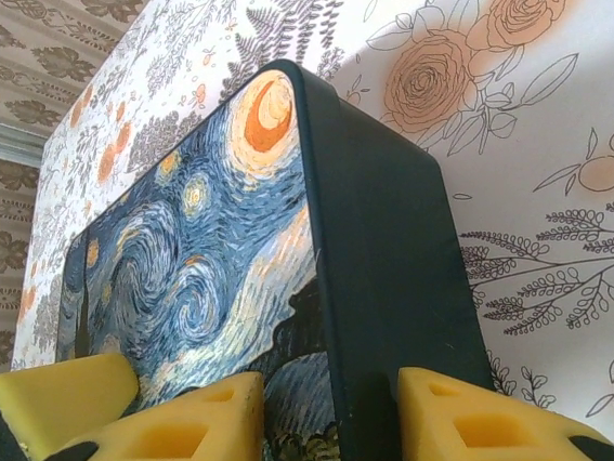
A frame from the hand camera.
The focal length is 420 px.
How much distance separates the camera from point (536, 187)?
13.1 centimetres
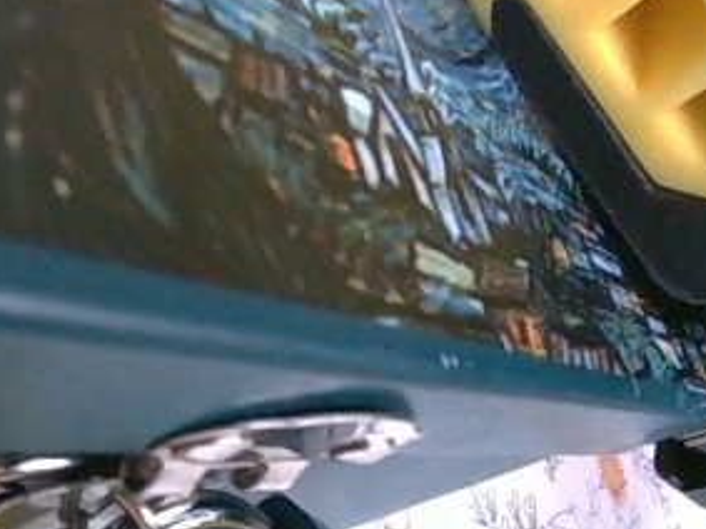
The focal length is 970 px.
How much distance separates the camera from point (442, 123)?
8.0 centimetres
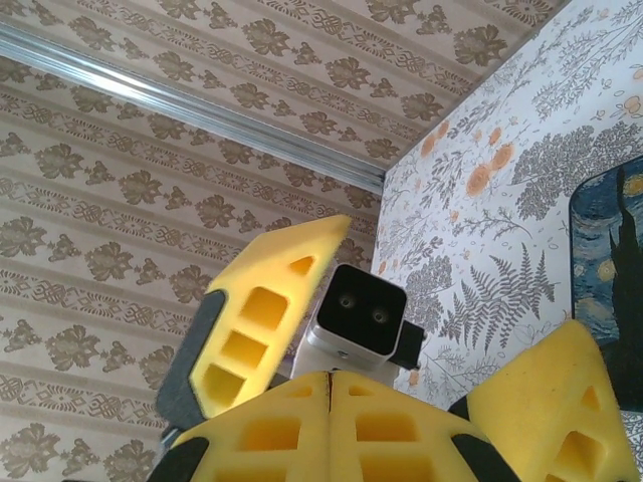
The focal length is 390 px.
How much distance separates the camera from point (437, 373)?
43.4 centimetres
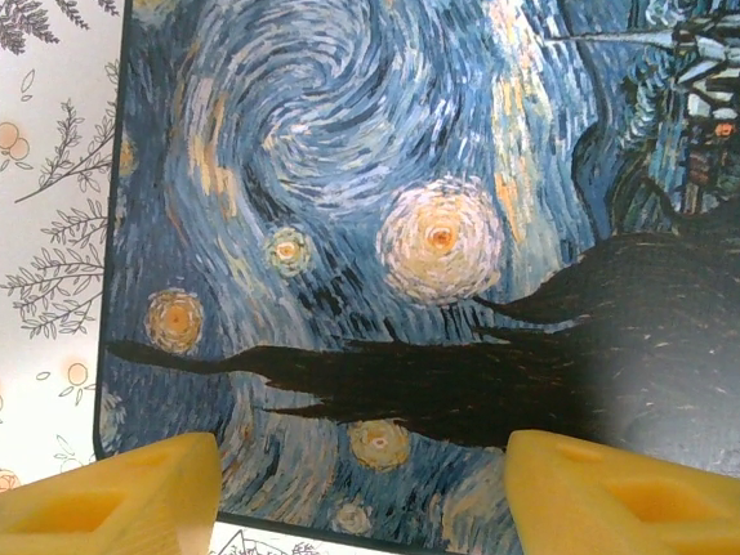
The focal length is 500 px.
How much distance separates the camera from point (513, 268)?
9.3 centimetres
